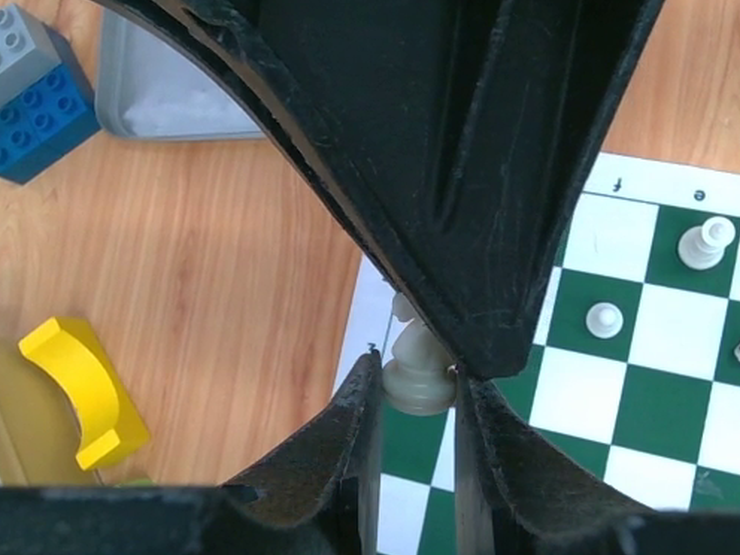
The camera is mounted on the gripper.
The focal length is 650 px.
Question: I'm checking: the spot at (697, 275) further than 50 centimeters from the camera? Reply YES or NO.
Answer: NO.

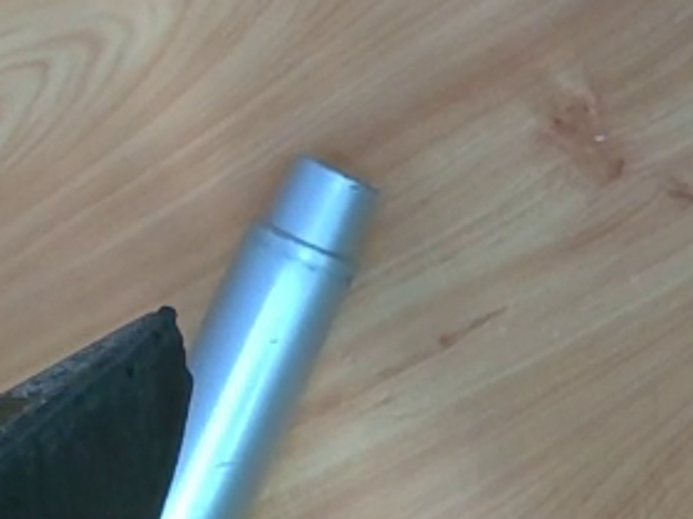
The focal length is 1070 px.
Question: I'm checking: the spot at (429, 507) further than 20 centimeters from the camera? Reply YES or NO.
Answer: YES.

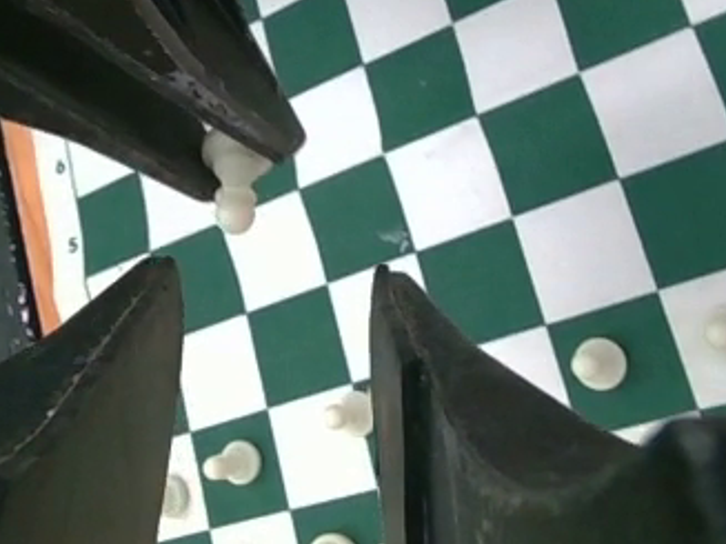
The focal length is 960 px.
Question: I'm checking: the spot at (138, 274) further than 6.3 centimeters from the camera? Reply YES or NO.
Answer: YES.

